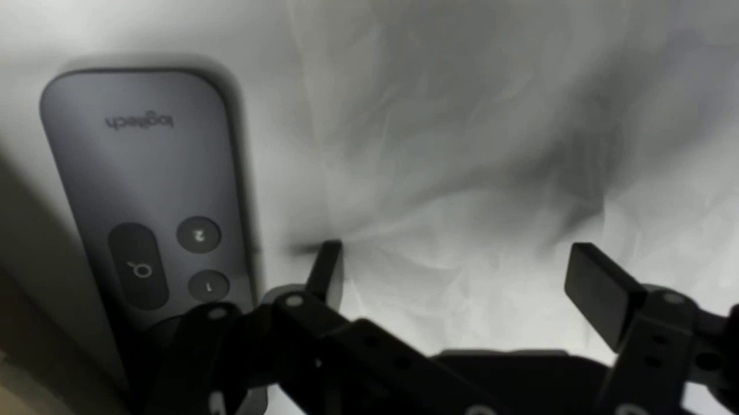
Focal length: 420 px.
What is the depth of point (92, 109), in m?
0.112
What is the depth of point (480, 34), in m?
0.134
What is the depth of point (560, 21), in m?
0.138
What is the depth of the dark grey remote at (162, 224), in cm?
12.2
